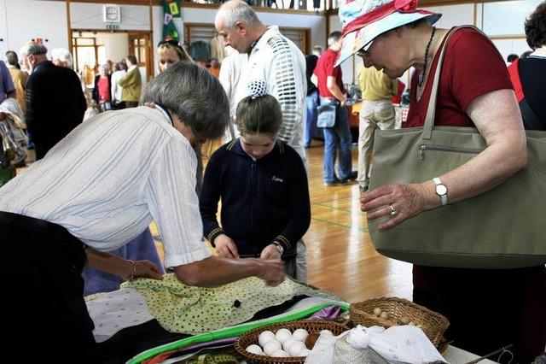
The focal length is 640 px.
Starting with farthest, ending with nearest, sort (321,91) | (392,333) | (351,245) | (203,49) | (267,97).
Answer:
(203,49), (321,91), (351,245), (267,97), (392,333)

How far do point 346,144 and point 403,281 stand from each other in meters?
3.47

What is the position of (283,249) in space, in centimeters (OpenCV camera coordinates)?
(4, 26, 253)

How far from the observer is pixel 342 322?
171 cm

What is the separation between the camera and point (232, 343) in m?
1.65

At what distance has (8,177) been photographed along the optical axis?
126 inches

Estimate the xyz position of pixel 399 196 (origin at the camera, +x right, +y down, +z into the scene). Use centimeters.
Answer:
(30, 4, 153)

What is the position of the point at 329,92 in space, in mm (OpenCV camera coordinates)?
(651, -1023, 7359)

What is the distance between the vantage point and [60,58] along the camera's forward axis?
6539 mm

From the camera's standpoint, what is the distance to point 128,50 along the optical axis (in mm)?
14578

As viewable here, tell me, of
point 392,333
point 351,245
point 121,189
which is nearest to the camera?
point 392,333

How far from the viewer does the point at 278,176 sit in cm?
261

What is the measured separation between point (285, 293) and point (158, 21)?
12.9 metres

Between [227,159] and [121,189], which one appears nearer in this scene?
[121,189]

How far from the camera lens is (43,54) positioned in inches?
243

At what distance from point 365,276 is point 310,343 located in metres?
2.65

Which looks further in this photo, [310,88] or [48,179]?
[310,88]

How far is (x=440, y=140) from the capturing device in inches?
62.0

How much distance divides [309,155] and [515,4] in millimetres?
5759

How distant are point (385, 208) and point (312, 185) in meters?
5.87

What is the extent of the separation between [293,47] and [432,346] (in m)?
2.05

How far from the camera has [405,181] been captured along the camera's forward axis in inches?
63.6

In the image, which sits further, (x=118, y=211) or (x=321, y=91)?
(x=321, y=91)
